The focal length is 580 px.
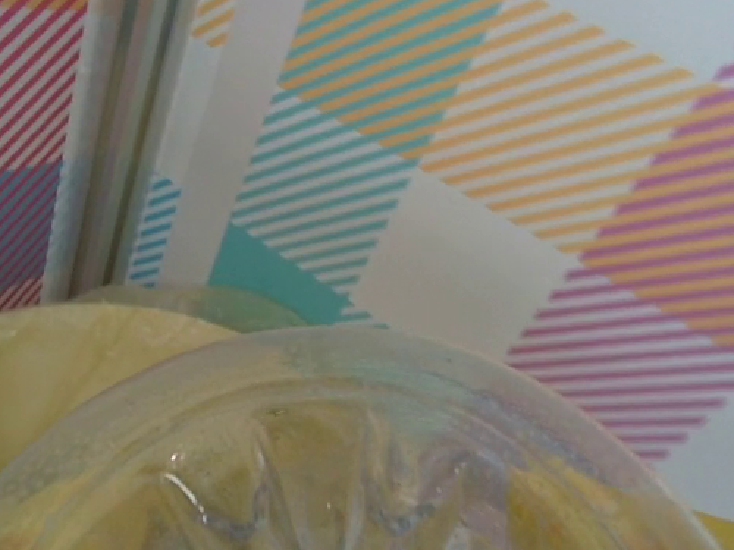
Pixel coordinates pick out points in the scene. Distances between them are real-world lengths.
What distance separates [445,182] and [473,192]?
14 millimetres

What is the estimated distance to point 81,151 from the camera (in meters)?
0.326

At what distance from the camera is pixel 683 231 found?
25.3cm

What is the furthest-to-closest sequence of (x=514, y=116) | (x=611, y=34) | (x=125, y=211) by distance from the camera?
(x=125, y=211) → (x=514, y=116) → (x=611, y=34)

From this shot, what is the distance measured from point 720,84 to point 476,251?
0.388 feet

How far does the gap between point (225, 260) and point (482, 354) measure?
6.48 inches

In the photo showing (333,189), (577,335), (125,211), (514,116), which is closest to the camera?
(514,116)

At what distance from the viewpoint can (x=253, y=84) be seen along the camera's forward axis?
0.309m

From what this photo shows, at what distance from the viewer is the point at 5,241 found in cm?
31.9

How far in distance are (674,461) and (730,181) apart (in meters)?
0.136

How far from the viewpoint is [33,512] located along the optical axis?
7.0cm

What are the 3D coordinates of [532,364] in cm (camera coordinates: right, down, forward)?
(8.3, 4.6, 30.1)

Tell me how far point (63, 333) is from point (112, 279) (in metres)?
0.104

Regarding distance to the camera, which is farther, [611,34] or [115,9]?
[115,9]

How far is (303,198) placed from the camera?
320mm

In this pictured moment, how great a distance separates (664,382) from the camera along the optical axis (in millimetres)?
278

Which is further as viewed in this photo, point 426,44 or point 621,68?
point 426,44

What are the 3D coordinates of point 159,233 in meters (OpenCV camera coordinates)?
(-0.137, -0.027, 0.369)

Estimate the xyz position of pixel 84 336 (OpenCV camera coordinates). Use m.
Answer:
(-0.151, 0.033, 0.295)

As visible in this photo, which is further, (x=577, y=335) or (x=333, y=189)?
(x=333, y=189)

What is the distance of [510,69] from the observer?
257mm

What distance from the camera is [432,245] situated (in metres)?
0.300

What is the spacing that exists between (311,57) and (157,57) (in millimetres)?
89
